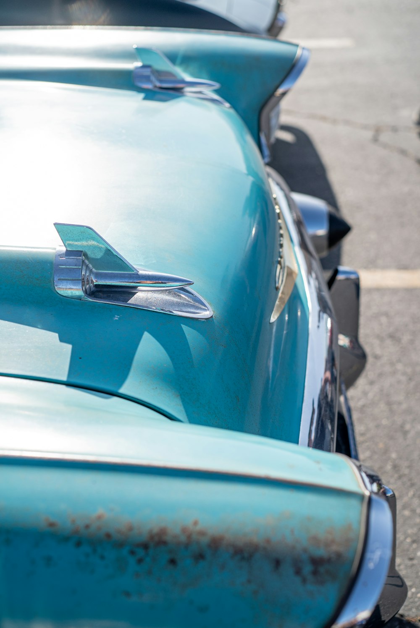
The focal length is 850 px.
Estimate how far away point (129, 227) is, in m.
1.513
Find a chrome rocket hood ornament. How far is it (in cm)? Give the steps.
Location: (118, 277)
Endpoints: (56, 252), (212, 314)
Size in pixels = sqrt((212 - 56)^2 + (314 - 252)^2) = 168 px
Physical size: about 28.2 cm
Distance = focal length * physical size / size in pixels = 850 * 28.2 / 168 = 142.7 cm
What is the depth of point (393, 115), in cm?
347.0
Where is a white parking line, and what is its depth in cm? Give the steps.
Location: (327, 42)
Endpoints: (296, 42), (355, 42)
Size in pixels = 355 - 296 = 59 px
Physical size: about 30.2 cm
Distance = focal length * physical size / size in pixels = 850 * 30.2 / 59 = 435.1 cm
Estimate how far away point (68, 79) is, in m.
1.803
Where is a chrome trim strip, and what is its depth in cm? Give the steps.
Location: (317, 336)
Endpoints: (274, 170), (329, 449)
Size in pixels = sqrt((329 - 274)^2 + (449 - 170)^2) = 284 px
Physical size: about 55.2 cm
Distance = focal length * physical size / size in pixels = 850 * 55.2 / 284 = 165.2 cm
